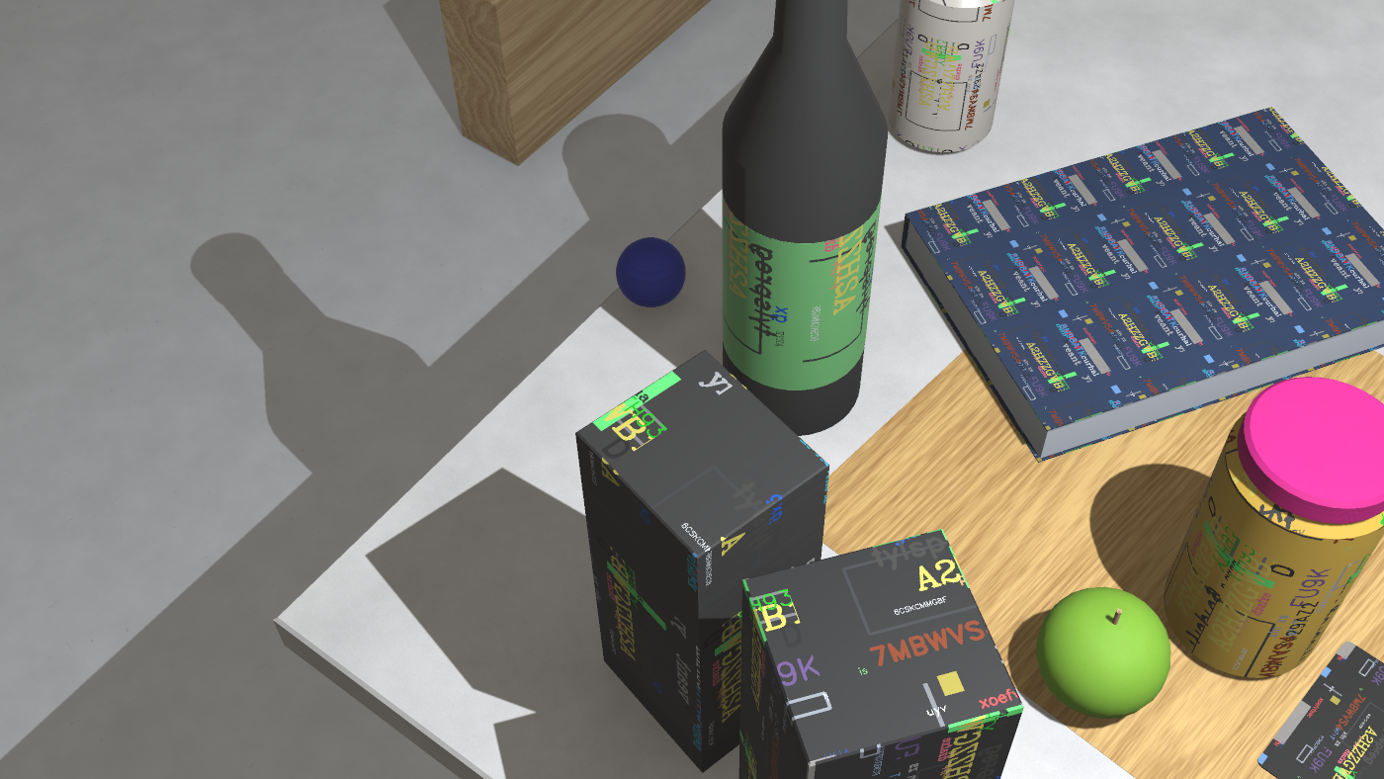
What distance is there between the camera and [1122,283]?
865mm

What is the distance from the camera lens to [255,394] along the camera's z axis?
175.4 centimetres

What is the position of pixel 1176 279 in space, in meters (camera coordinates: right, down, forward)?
(0.269, -0.061, 0.866)

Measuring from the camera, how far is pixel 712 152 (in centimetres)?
198.4

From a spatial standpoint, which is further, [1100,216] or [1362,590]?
[1100,216]

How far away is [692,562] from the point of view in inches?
22.87

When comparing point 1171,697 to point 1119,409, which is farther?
point 1119,409

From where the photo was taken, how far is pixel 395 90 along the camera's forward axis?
2067 mm

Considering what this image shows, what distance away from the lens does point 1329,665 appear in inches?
29.49

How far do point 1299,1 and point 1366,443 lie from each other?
515mm

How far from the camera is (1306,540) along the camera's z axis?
25.53 inches

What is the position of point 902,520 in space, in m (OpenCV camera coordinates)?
(0.108, 0.067, 0.805)

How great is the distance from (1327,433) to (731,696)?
0.276m

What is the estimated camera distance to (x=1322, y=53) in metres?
1.025

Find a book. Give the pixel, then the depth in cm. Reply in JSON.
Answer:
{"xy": [1155, 279], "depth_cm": 86.6}

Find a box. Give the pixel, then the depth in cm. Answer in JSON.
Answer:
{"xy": [692, 539], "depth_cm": 57.9}

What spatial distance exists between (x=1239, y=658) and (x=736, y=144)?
334mm

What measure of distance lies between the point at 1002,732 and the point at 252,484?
50.52 inches

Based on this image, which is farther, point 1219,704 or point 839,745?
point 1219,704
